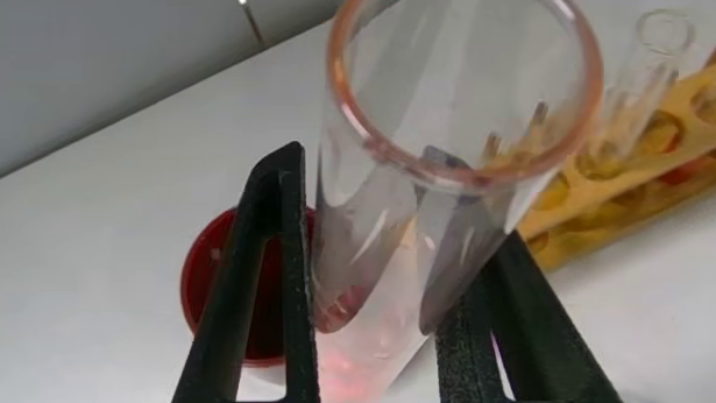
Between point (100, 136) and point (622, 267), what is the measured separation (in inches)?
13.43

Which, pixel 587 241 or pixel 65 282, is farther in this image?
pixel 65 282

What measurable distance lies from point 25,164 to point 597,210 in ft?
1.24

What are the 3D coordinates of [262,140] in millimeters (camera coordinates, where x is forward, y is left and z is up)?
(484, 63, 40)

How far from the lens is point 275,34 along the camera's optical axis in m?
0.51

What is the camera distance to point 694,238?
0.42 m

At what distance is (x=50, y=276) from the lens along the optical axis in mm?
475

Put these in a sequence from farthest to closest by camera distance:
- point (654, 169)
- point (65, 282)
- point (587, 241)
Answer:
point (65, 282), point (587, 241), point (654, 169)

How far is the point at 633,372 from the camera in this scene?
0.40 meters

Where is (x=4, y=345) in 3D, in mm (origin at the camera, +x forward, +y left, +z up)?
(465, 228, -92)

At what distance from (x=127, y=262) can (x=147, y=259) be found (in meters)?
0.01

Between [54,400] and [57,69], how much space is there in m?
0.20

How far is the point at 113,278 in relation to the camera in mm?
468

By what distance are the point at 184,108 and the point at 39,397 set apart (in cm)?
20.7

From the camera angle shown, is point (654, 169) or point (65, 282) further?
point (65, 282)

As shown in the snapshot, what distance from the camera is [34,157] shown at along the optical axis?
1.681 ft

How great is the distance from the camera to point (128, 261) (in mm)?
470

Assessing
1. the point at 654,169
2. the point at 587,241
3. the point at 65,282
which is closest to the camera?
the point at 654,169

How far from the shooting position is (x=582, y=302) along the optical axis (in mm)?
418

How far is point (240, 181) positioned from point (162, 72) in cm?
9.5

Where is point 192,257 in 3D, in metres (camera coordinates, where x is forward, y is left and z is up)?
(0.362, 0.081, -0.028)

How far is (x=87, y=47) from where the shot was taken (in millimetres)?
450
